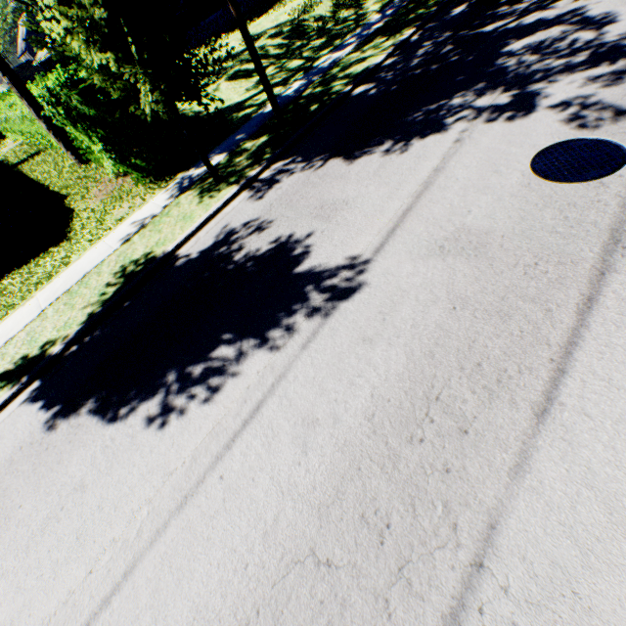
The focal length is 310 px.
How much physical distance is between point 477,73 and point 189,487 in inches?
392

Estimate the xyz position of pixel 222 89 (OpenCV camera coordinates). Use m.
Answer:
(-3.93, -9.72, 13.61)

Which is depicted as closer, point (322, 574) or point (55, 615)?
point (322, 574)

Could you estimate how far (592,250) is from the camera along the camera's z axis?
376 centimetres

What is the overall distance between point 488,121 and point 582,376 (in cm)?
525

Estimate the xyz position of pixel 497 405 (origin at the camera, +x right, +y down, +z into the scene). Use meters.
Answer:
(1.87, 0.94, 3.17)

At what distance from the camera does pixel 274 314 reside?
502cm

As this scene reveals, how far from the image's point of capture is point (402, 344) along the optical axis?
3922 millimetres

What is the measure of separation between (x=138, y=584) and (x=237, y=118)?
1313 cm

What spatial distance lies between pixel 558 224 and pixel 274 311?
4.14m

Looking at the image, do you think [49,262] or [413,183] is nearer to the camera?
[413,183]

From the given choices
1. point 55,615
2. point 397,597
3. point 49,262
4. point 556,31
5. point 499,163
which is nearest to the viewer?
point 397,597

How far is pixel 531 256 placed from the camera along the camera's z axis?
4012 millimetres

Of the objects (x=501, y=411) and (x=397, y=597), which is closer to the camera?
(x=397, y=597)

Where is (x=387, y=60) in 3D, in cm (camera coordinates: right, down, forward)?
(235, -793, 982)

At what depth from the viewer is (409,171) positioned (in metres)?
5.98

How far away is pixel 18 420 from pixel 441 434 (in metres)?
7.25

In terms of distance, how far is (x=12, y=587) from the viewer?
152 inches

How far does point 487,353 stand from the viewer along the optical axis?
3500mm

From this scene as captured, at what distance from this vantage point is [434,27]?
32.9 feet

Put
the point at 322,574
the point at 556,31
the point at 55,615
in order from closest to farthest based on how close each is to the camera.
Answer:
the point at 322,574 → the point at 55,615 → the point at 556,31

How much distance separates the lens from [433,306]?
408 cm

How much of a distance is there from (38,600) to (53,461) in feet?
5.88
